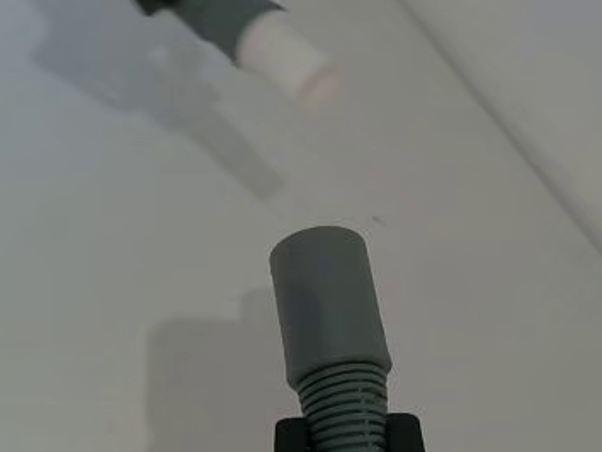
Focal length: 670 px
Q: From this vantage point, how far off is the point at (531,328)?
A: Somewhere near 36.1 centimeters.
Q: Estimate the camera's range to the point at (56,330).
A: I'd estimate 28.4 centimeters.
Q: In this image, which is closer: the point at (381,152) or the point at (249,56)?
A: Closer: the point at (249,56)
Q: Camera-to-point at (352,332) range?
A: 16.5 centimeters or so.
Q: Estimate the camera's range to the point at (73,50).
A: Estimated at 36.4 centimeters.
